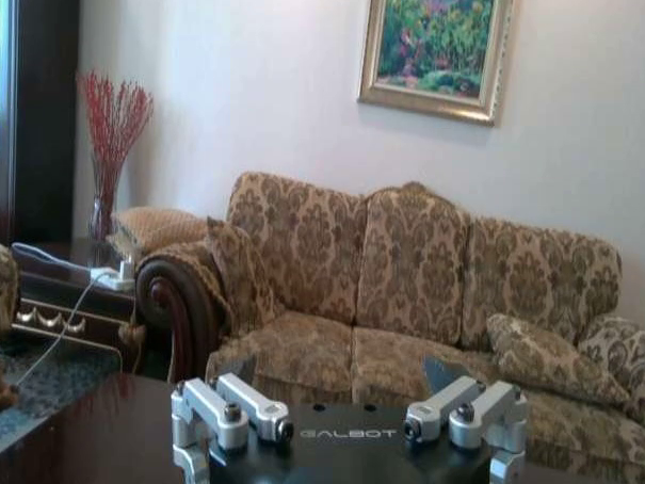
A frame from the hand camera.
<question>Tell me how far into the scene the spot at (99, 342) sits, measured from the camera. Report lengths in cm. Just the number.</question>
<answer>136.7</answer>
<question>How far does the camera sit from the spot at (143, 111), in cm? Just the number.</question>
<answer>210.0</answer>
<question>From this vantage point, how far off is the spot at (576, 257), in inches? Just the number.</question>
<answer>66.4</answer>
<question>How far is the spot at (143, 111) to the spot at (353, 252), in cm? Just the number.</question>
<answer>143.7</answer>
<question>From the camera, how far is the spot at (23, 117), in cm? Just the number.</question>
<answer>182.5</answer>
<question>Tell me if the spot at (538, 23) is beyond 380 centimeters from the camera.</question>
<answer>nope</answer>
